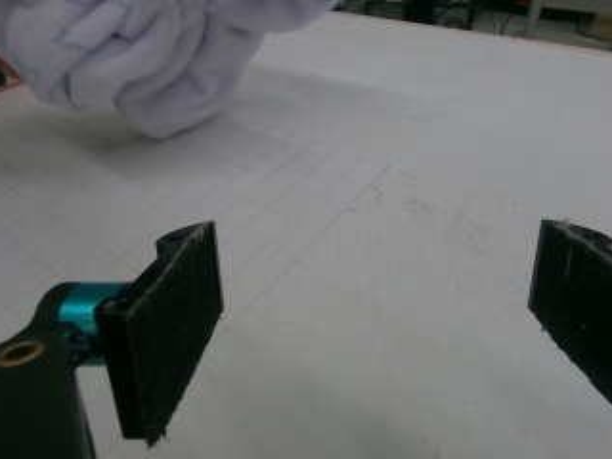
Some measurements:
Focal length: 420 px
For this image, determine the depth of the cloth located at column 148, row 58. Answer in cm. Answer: 23.6
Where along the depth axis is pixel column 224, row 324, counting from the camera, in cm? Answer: 18.1
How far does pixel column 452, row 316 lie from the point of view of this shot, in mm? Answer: 172
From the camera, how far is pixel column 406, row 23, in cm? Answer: 46.4
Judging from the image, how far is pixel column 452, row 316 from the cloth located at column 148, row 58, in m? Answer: 0.209
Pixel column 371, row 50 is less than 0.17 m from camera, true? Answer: no
